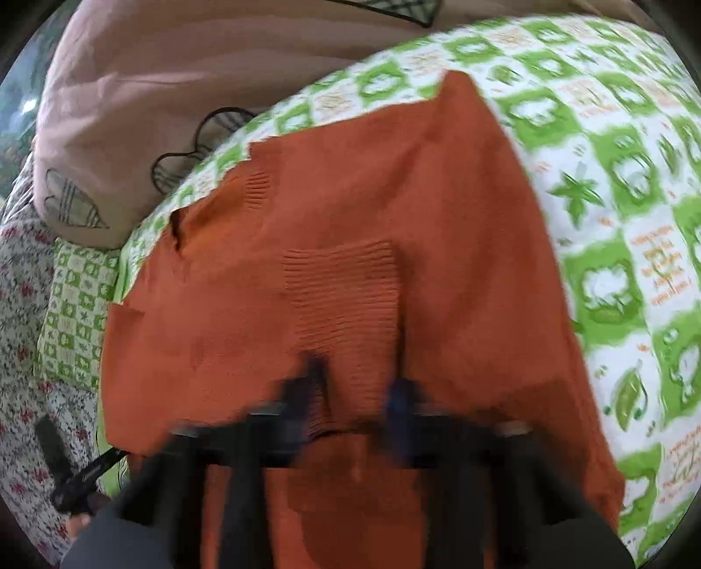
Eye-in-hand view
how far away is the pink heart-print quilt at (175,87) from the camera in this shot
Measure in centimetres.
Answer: Estimated at 17.2 cm.
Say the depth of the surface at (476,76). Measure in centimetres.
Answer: 12.1 cm or so.
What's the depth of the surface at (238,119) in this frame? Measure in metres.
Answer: The camera is 0.236 m from the surface at (238,119).
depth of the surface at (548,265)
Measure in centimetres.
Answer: Its depth is about 8.3 cm.
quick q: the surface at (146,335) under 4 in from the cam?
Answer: no
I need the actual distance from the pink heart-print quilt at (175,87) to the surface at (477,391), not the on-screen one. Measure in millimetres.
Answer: 339 mm
